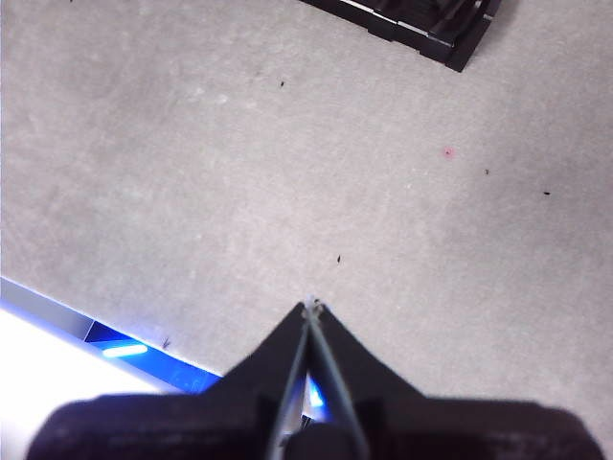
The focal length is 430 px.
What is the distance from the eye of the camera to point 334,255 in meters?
0.37

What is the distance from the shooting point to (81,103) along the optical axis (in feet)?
1.28

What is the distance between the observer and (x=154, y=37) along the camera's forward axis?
396 millimetres

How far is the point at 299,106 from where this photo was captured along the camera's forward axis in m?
0.39

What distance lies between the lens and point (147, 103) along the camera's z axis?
1.277ft

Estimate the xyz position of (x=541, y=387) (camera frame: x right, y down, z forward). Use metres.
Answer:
(0.185, 0.129, 0.352)

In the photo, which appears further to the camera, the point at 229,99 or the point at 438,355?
the point at 229,99

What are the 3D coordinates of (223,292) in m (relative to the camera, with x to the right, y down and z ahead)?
(-0.077, 0.055, 0.369)

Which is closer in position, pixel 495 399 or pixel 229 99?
pixel 495 399

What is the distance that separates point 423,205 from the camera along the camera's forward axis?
1.219 ft

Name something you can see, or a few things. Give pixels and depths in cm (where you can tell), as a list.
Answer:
- blue glow (124, 350)
- rack (432, 24): 36.8 cm

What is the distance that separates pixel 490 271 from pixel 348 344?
0.30 m

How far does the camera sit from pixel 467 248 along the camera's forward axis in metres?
0.37

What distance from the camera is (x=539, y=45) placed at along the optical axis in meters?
0.38

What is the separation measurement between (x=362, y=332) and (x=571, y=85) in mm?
281

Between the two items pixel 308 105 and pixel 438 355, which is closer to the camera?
pixel 438 355

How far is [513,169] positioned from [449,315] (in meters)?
0.14

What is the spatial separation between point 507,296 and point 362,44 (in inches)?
9.96
